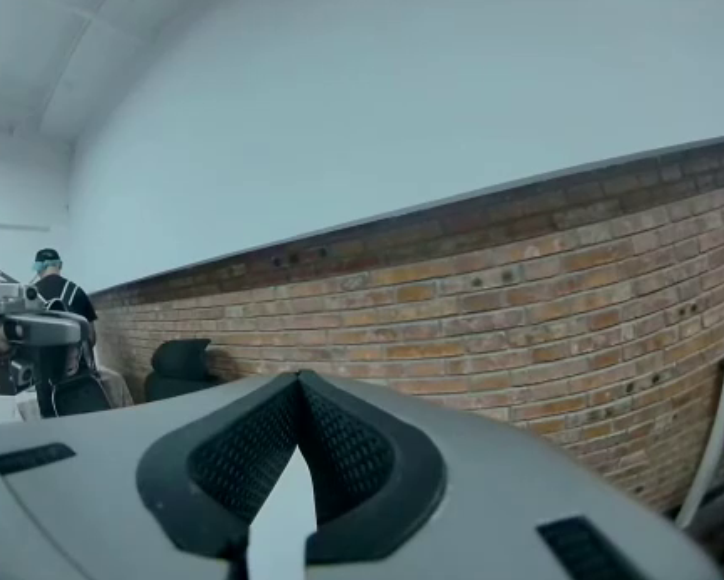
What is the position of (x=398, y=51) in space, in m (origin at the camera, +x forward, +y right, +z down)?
(0.553, 0.145, -0.666)

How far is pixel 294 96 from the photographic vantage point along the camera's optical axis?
0.653 meters

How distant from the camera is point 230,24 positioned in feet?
2.197

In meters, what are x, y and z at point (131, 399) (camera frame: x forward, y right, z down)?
(1.426, -1.711, 0.955)

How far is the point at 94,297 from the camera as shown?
153.1cm

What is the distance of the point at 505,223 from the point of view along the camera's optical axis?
691mm

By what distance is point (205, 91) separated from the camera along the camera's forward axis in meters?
0.749

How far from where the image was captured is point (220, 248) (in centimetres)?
80.4

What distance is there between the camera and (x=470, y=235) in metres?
0.723

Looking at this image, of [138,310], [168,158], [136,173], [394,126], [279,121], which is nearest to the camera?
[394,126]

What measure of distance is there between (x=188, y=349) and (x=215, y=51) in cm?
136.6

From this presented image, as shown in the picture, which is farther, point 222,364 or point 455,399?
point 222,364

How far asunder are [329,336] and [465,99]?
81.3 cm

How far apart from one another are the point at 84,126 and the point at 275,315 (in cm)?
295.4

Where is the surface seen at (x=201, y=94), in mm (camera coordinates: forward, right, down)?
(755, -662, -852)

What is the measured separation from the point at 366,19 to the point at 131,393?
2.614 meters

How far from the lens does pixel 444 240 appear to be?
0.744 m

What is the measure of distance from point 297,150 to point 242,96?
38.1 centimetres

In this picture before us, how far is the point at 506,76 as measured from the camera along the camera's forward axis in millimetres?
499

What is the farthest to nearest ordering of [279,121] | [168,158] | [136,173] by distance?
[136,173] → [168,158] → [279,121]

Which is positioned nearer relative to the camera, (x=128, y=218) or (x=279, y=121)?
(x=279, y=121)

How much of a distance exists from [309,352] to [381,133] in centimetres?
75.3

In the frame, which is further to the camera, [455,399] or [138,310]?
[138,310]
